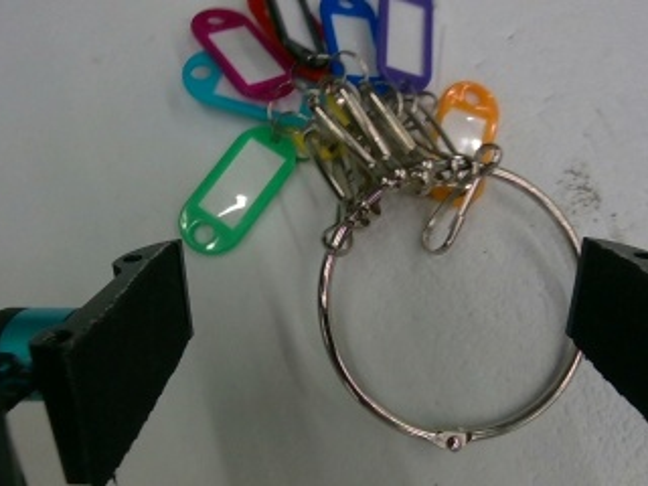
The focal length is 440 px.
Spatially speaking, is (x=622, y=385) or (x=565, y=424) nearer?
(x=622, y=385)

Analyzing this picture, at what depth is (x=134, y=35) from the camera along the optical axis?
0.156 metres

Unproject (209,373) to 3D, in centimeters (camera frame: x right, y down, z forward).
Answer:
(-3.5, 4.0, 13.4)

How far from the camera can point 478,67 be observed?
6.39 inches

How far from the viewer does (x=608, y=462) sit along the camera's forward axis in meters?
0.135

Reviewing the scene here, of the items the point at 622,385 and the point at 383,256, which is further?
the point at 383,256

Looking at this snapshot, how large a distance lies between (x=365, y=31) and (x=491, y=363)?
0.408ft

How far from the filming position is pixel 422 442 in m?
0.133

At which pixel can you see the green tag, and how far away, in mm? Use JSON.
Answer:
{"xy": [237, 191], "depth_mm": 146}

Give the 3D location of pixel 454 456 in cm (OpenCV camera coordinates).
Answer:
(4.0, 6.5, 13.3)

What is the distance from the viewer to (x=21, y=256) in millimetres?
138

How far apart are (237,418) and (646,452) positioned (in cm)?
12.9

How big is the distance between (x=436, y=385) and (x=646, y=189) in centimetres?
10.6

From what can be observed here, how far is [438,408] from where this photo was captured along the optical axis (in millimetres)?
135

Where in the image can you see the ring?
(450, 438)

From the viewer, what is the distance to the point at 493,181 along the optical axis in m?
0.153

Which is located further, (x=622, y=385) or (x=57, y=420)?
(x=622, y=385)

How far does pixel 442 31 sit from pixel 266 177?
8.8cm

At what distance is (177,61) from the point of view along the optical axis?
15.5 centimetres
